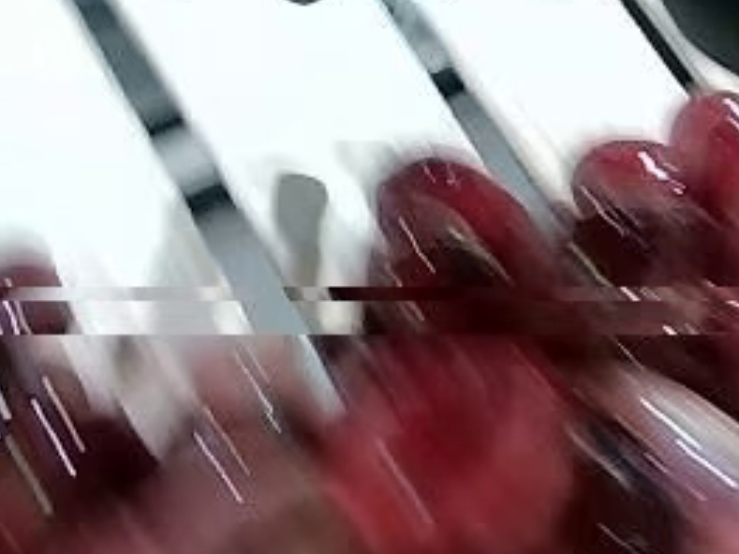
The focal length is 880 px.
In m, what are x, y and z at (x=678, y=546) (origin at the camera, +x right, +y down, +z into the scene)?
(0.046, 0.040, 0.137)

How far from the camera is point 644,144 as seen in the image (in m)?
0.195

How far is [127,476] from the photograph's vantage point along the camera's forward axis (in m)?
0.126

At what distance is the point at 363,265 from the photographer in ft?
0.614

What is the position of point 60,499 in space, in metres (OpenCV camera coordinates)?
(-0.043, 0.030, 0.126)

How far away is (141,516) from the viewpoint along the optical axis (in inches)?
4.77

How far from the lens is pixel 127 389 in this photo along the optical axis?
136mm

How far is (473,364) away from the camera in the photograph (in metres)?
0.133

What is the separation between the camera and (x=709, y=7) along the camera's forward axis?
6.3 centimetres

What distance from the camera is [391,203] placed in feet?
0.575

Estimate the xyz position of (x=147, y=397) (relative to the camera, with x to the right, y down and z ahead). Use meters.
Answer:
(-0.033, 0.018, 0.134)

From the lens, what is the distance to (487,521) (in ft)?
0.408
